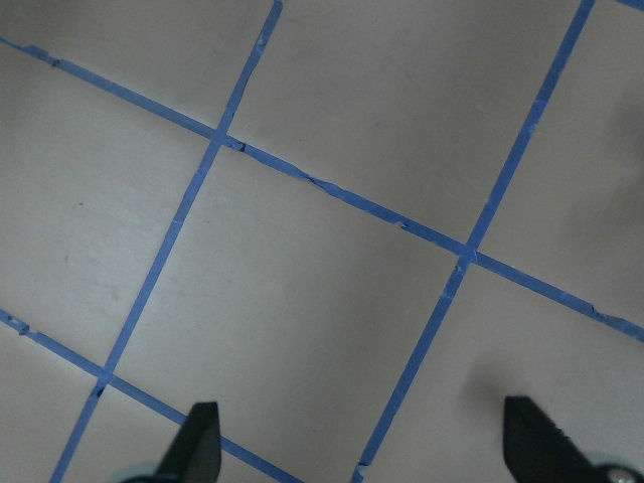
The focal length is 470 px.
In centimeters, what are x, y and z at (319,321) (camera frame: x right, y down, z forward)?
(-0.4, 6.9, 40.2)

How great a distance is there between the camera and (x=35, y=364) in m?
0.44

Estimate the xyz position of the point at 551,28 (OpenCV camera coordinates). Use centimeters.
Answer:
(18.6, -17.4, 38.1)

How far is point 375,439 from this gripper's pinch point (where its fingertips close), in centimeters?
25.9

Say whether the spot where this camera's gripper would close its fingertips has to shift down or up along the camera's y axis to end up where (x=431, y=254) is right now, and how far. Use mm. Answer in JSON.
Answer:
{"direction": "up", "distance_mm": 47}

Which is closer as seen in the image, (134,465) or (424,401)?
(424,401)

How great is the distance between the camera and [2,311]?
0.45 metres

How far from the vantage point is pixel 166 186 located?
16.74 inches

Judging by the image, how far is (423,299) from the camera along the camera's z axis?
391 millimetres

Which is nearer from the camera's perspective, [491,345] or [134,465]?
[491,345]

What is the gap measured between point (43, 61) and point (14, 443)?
36.5 centimetres

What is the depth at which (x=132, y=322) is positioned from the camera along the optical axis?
0.43m

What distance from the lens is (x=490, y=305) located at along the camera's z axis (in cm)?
38.3

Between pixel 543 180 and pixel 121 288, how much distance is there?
379mm

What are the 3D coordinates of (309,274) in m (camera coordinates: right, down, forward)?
(-0.013, 0.028, 0.405)

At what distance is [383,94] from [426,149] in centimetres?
6.0

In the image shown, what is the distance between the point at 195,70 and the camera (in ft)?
1.39

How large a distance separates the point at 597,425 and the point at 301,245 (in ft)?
0.91

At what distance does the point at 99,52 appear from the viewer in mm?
438

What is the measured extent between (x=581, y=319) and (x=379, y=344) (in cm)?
16.1

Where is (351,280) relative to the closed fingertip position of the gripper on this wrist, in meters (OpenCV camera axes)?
(0.012, -0.025, 0.239)

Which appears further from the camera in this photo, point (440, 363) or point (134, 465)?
point (134, 465)

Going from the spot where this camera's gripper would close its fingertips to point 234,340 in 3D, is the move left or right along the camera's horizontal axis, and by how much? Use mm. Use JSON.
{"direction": "left", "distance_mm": 90}

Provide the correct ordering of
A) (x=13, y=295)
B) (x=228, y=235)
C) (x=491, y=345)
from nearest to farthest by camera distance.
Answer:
(x=491, y=345) → (x=228, y=235) → (x=13, y=295)

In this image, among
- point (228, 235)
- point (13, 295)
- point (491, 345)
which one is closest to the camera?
point (491, 345)

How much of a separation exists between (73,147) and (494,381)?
429mm

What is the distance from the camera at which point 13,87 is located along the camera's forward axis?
1.478 feet
